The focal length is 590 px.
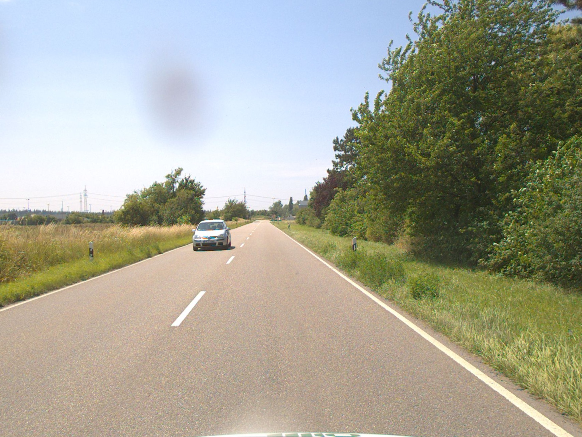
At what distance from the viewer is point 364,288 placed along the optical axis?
13.2 metres

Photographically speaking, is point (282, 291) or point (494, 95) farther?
point (494, 95)

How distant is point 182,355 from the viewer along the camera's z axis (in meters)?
6.71

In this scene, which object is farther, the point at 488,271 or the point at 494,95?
the point at 494,95

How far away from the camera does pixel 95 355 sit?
21.7 feet

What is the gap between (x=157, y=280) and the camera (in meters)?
15.2

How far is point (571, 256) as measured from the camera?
512 inches

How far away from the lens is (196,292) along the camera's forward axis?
12.3 meters

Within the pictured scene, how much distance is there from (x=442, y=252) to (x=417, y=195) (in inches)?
92.3

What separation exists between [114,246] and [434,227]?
14544 millimetres

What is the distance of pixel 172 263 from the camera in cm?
2126

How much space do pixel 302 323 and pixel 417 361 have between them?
2.64 metres

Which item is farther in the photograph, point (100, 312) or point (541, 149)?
point (541, 149)

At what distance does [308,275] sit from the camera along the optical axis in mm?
16220

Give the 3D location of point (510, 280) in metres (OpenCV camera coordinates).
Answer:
(5.85, 1.58, 15.72)

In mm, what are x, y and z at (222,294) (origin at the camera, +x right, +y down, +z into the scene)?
(-1391, 1453, 11877)

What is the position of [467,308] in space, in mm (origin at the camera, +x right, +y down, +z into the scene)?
(2645, 1289, 8869)

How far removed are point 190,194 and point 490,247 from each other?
2067 inches

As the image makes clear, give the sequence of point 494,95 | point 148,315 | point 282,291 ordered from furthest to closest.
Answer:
point 494,95, point 282,291, point 148,315

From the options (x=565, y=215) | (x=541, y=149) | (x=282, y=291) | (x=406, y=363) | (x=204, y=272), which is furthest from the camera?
(x=541, y=149)

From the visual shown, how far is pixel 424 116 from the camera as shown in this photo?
2036 cm

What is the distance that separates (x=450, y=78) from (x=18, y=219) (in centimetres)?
1582

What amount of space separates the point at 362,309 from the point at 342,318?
43.4 inches
